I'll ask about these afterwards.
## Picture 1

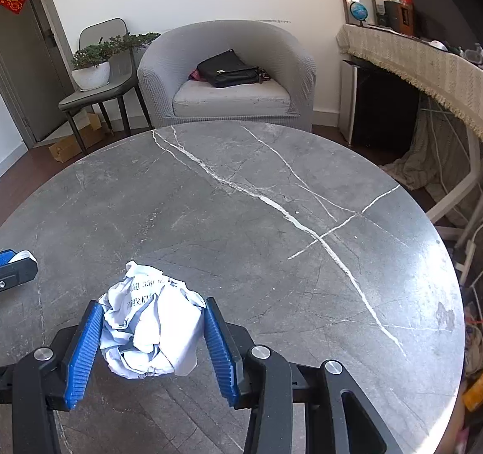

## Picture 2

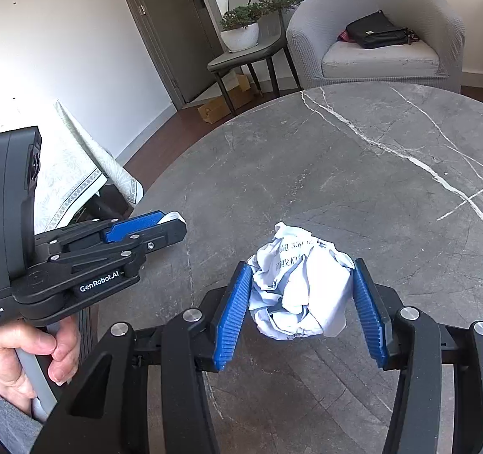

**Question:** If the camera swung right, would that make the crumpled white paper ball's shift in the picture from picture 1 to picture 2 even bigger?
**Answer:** no

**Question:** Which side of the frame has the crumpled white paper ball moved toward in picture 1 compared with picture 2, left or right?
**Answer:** left

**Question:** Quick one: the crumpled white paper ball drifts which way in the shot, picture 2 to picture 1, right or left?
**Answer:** left

